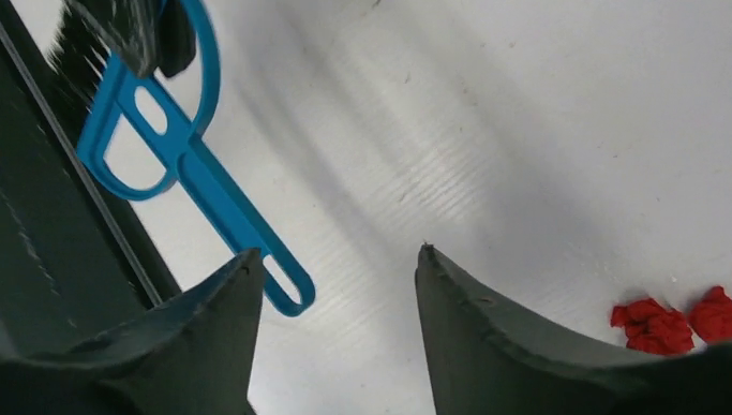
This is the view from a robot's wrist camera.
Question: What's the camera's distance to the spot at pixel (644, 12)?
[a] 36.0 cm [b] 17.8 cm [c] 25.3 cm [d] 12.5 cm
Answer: [c] 25.3 cm

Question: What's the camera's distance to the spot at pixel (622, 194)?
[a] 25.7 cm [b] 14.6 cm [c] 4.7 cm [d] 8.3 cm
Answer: [a] 25.7 cm

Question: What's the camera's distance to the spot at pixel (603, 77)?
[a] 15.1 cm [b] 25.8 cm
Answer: [b] 25.8 cm

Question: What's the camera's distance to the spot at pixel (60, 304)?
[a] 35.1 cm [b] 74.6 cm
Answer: [a] 35.1 cm

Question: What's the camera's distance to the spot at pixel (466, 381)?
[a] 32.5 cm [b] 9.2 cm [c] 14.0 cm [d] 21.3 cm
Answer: [b] 9.2 cm

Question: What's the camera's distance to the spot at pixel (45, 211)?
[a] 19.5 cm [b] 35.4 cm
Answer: [b] 35.4 cm

